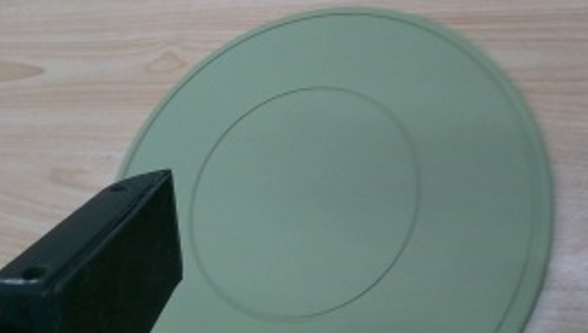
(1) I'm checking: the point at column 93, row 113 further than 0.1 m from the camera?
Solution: Yes.
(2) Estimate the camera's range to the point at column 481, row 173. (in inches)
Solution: Approx. 5.7 in.
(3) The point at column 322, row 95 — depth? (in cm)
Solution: Approx. 17.7 cm.
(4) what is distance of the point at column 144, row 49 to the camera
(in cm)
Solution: Approx. 23.1 cm.
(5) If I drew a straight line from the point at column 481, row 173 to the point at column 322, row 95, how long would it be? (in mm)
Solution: Approx. 64 mm.
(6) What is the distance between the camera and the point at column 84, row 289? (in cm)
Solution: Approx. 6.7 cm.
